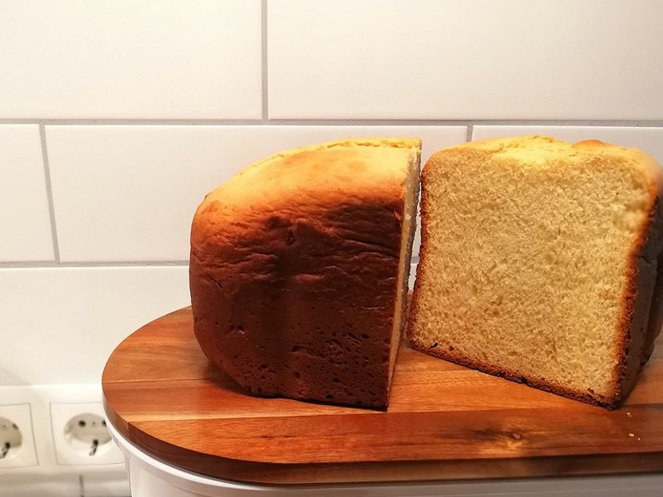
Prompt: What's the span of the subway tile at (x=164, y=178) along its longest direction? (Unit: cm)
Response: 29.8

Prompt: Compute the norm of the vector from the loaf of bread at (x=545, y=262) to the subway tile at (x=164, y=178). (Unit: cm)
Response: 26.9

Prompt: distance from camera to the loaf of bread at (x=545, y=262)? (Unit: cm)
Response: 49.4

